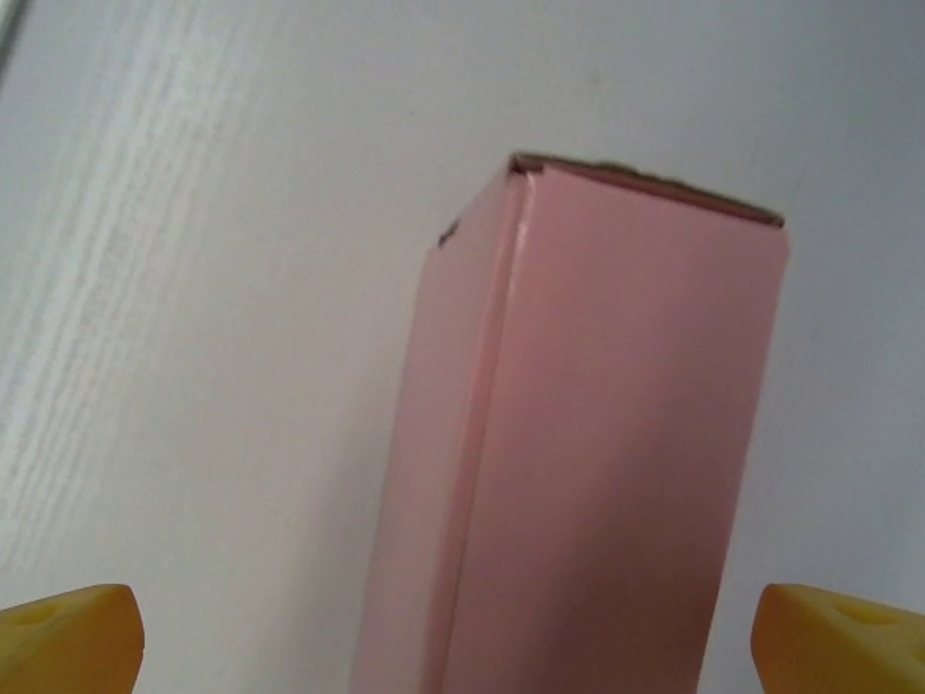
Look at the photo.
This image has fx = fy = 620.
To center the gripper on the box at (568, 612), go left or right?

Right

